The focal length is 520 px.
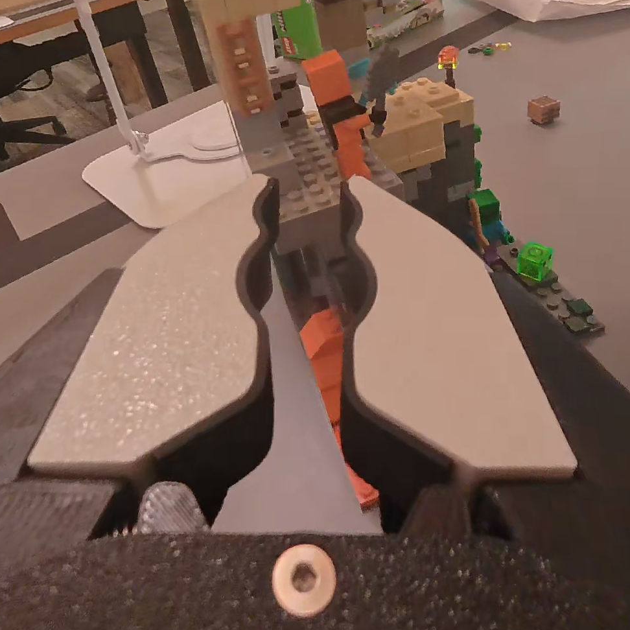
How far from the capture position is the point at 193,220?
0.105m

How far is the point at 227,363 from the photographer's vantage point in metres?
0.078

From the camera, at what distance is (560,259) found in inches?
10.68

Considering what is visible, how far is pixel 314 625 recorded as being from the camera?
5.2 cm

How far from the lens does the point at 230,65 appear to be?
0.159 meters

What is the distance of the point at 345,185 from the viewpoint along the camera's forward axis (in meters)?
0.116

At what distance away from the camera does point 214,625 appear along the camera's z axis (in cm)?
5.2

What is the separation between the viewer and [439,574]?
55 millimetres

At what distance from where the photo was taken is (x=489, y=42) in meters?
0.503
